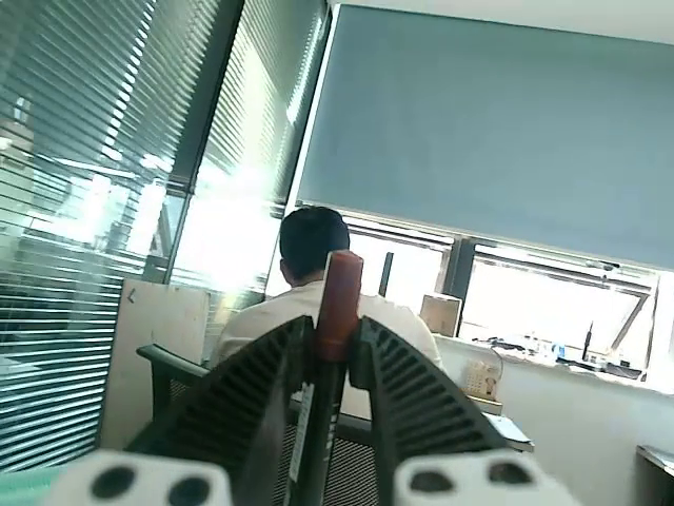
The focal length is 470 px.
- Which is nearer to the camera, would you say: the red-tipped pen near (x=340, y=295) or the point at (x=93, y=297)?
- the red-tipped pen near (x=340, y=295)
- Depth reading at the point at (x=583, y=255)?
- 1.83 m
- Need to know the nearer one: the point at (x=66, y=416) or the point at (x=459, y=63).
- the point at (x=66, y=416)
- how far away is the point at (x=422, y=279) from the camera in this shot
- 2.04 m
